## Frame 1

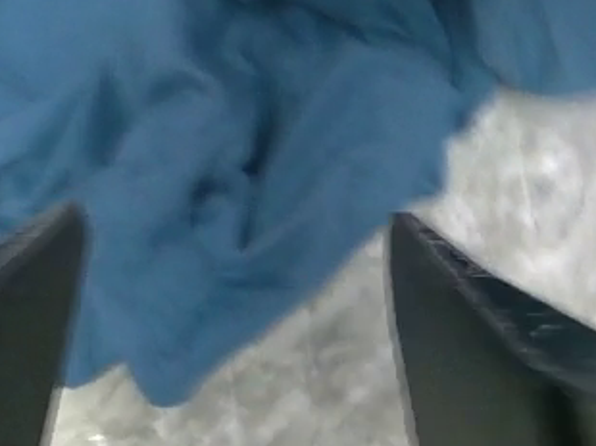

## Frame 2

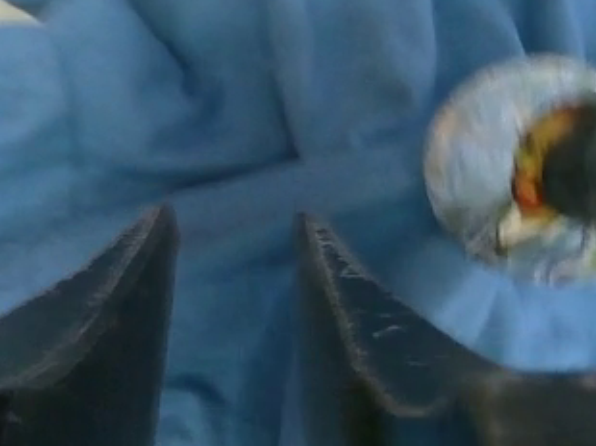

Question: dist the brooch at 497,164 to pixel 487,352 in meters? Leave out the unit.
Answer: 0.118

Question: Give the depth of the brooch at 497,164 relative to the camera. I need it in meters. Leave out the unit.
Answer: 0.141

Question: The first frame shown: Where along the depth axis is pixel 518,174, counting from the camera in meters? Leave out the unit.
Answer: 0.363

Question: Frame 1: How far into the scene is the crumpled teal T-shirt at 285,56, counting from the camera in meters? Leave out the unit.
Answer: 0.319

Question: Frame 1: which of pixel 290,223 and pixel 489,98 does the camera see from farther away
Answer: pixel 489,98

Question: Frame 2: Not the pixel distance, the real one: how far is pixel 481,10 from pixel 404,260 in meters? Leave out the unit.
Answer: 0.080

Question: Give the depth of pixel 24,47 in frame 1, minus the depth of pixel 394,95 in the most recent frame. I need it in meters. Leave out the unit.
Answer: 0.103

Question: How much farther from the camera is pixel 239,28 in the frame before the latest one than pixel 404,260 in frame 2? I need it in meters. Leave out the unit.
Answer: 0.095

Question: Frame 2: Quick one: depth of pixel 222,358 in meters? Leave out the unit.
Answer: 0.227

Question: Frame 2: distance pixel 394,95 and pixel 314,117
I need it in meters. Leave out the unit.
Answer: 0.023

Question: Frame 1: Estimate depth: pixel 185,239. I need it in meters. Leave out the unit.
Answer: 0.287

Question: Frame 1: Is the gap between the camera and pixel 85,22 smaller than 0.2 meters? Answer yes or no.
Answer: No

